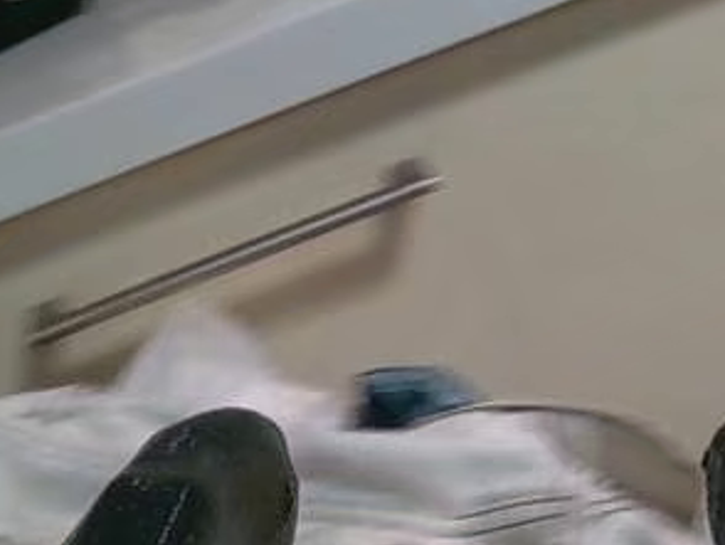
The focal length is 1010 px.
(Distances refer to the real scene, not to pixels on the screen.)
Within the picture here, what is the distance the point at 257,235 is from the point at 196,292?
38 millimetres

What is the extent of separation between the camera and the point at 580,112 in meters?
0.46

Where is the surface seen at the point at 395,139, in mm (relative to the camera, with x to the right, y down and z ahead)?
(15, -58, 450)

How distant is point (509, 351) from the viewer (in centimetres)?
51.0

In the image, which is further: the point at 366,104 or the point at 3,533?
the point at 366,104

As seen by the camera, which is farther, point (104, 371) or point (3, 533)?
point (104, 371)

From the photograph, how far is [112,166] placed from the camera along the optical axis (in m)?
0.43

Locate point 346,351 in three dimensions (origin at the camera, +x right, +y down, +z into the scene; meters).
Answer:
(-0.008, 0.040, 0.491)

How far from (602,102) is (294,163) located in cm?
14.5

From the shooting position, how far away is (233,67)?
1.371 feet

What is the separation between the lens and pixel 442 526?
10.76 inches

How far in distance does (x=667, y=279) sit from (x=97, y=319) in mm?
283

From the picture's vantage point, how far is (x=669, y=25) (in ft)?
1.49

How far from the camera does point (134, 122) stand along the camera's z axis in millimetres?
421

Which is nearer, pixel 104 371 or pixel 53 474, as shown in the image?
pixel 53 474

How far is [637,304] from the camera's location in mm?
515

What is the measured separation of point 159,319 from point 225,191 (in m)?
0.07

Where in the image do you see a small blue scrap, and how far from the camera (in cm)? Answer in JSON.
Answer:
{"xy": [410, 395], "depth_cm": 38.9}
